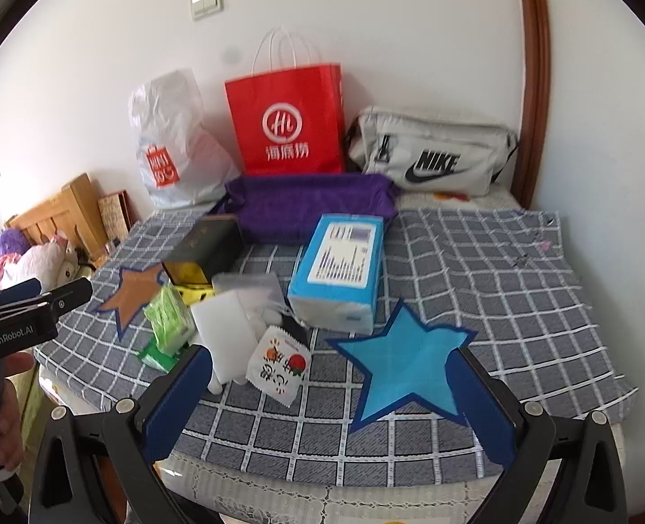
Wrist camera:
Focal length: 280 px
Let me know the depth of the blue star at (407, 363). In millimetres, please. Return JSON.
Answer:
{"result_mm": 262}
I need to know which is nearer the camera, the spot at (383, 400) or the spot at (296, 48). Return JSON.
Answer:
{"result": "spot at (383, 400)"}
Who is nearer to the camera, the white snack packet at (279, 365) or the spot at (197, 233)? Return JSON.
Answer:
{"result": "white snack packet at (279, 365)"}
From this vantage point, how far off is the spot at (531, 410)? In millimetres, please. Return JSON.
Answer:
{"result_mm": 56}
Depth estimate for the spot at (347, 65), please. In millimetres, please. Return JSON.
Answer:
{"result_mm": 521}
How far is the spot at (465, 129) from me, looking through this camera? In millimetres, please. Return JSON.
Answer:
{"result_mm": 472}
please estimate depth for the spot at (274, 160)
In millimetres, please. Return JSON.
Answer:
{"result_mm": 581}
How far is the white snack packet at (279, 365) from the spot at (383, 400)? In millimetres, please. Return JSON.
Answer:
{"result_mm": 105}
